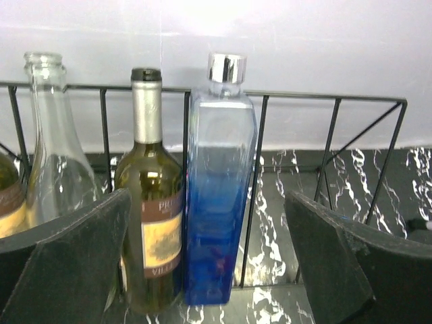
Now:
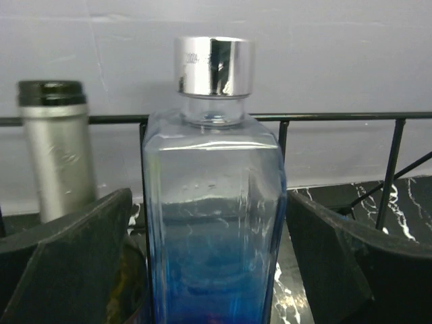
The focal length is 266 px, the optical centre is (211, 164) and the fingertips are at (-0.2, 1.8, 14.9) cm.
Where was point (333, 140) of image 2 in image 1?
[310, 113]
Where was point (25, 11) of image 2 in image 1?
[129, 29]
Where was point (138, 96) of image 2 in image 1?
[181, 75]
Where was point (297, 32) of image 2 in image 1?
[279, 41]
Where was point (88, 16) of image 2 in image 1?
[160, 32]
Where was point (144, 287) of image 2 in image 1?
[183, 183]
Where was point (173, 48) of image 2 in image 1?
[206, 56]
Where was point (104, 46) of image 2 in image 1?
[165, 47]
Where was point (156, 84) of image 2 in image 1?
[191, 69]
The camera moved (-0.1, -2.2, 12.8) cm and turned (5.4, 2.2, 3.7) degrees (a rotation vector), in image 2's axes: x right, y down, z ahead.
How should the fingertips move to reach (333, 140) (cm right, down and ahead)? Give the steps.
Same point in image 1: (310, 113)
Lens distortion: small
With the camera's turn undone = (310, 113) rotated by (-5.4, -2.2, -3.7) degrees = (295, 133)
Disparity in x = 295 − 333 = -38 px
Pixels from centre = 295 − 211 = 84 px
Depth = (focal length × move right − pixels from centre × move ahead) / disparity = (266 × (-0.1) − 84 × 12.8) / (-38) = (-26.6 − 1075.2) / (-38) = -1101.8 / (-38) = 29.0 cm
Right of the camera = (x − centre x) × depth / focal length = (333 − 211) × 29.0 / 266 = 13.3 cm
Down from the camera = (y − centre y) × depth / focal length = (140 − 164) × 29.0 / 266 = -2.6 cm
From the fingertips = (right, down, depth) − fingertips = (13.3, -2.6, 29.0) − (-0.2, 1.8, 14.9) = (13.5, -4.4, 14.1) cm
Would the fingertips close on that exact spot? no
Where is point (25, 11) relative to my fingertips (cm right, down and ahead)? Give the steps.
Same point in image 1: (129, 29)
Lens distortion: small
With the camera's turn undone = (129, 29) rotated by (-5.4, -2.2, -3.7) degrees = (114, 63)
Disparity in x = 114 − 25 = 89 px
Pixels from centre = 114 − 211 = -97 px
Depth = (focal length × move right − pixels from centre × move ahead) / disparity = (266 × (-0.1) − (-97) × 12.8) / 89 = (-26.6 − (-1241.6)) / 89 = 1215 / 89 = 13.7 cm
Right of the camera ≈ -9.7 cm
Down from the camera ≈ -8.1 cm
From the fingertips = (right, down, depth) − fingertips = (-9.7, -8.1, 13.7) − (-0.2, 1.8, 14.9) = (-9.5, -9.9, -1.2) cm
Would the fingertips close on that exact spot? no
